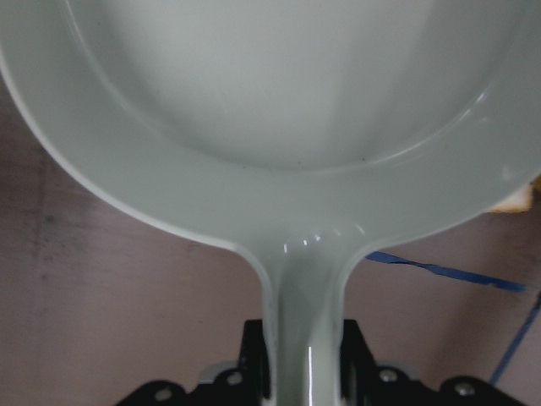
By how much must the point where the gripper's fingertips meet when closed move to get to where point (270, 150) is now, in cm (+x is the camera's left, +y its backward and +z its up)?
(1.2, -2.9, 8.3)

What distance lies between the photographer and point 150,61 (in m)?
0.178

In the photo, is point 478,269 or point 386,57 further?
point 478,269

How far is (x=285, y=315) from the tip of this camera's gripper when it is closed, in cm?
2.5

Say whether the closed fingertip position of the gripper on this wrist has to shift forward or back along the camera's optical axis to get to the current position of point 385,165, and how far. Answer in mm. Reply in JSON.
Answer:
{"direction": "forward", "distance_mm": 26}

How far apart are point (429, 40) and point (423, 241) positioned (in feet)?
0.828

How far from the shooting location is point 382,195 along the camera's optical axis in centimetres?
17.0

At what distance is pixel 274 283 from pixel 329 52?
0.108 m

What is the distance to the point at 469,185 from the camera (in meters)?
0.155

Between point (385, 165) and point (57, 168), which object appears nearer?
point (385, 165)

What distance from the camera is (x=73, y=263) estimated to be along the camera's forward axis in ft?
1.249

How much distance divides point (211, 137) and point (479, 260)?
333 millimetres

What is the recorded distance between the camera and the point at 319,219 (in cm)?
16.4

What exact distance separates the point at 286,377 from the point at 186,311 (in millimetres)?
291

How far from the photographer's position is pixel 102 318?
40.6cm

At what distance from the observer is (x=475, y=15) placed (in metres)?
0.174

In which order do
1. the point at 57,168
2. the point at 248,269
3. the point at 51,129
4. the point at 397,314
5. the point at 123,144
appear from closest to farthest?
the point at 51,129 < the point at 123,144 < the point at 57,168 < the point at 248,269 < the point at 397,314

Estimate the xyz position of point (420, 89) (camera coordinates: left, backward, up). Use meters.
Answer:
(-0.069, -0.184, 0.053)

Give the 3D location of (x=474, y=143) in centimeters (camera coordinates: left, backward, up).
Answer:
(-8.7, -17.0, 2.6)

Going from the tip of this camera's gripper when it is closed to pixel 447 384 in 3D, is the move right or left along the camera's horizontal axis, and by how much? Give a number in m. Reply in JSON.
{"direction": "right", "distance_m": 0.036}

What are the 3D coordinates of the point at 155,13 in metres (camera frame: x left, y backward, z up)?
(0.051, -0.172, 0.083)

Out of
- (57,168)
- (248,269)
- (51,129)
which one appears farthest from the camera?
(248,269)

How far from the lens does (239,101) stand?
7.29 inches

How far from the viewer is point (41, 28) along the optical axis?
5.92 inches

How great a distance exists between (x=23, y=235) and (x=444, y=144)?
1.207 feet

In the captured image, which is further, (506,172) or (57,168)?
(57,168)

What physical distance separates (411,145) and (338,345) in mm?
102
